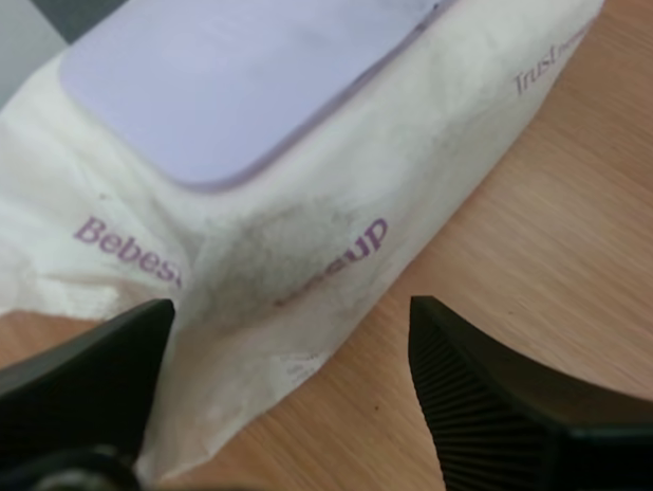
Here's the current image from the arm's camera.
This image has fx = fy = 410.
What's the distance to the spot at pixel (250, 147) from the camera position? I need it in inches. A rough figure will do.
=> 3 inches.
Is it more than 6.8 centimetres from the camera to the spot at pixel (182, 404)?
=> Yes.
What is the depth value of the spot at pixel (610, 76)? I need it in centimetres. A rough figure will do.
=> 18 centimetres.
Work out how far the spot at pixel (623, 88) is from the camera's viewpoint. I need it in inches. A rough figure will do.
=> 7 inches.
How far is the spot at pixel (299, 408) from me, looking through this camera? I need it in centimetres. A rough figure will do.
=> 14 centimetres.
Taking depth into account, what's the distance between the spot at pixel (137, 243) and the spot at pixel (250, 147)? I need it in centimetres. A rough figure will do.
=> 3 centimetres.
